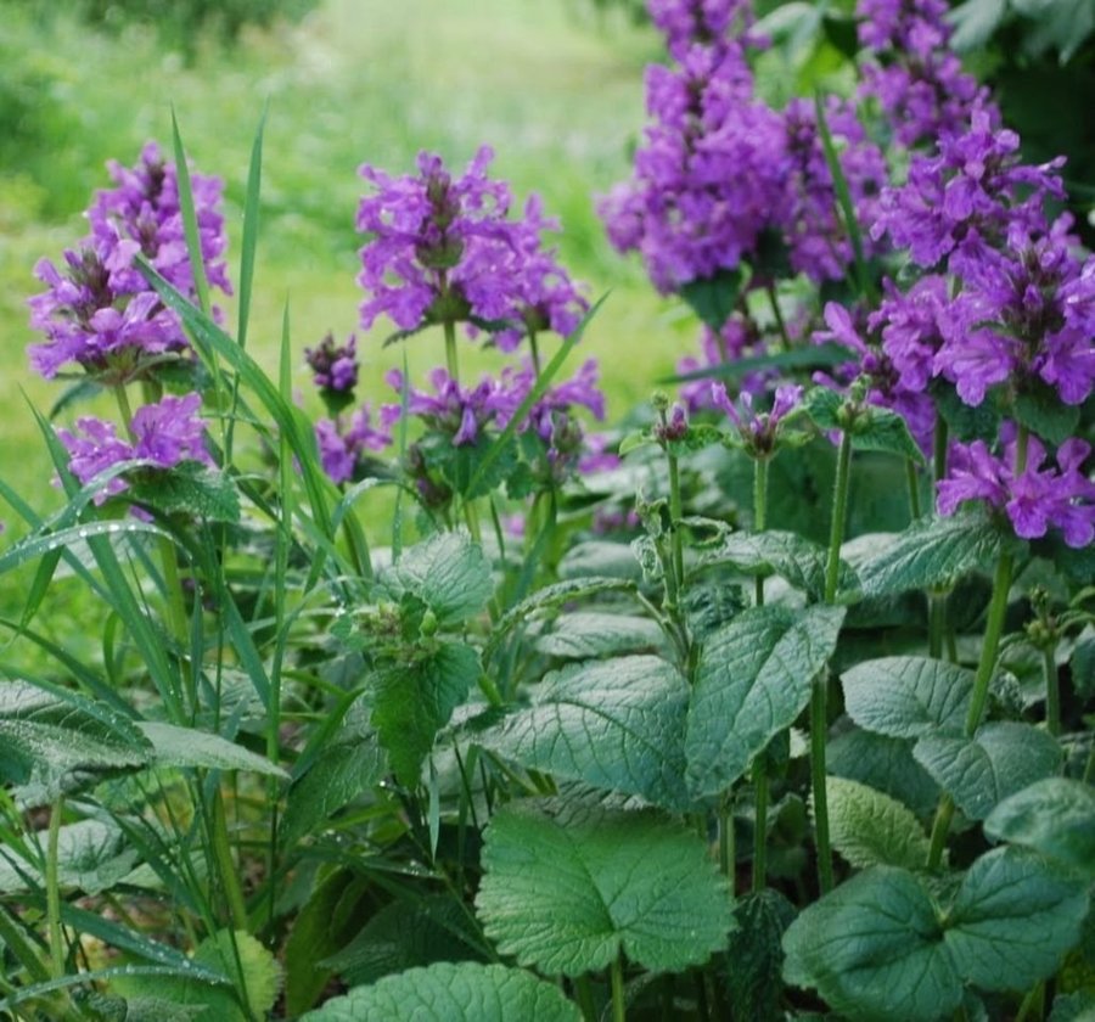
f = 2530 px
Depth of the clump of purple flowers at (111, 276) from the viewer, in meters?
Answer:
0.845 meters
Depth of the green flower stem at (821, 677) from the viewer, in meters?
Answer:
0.771 meters
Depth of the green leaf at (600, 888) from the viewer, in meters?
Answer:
0.759 meters
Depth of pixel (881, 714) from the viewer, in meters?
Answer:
0.804 meters
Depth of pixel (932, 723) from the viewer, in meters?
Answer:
0.801 meters
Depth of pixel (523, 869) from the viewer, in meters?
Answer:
0.763 meters
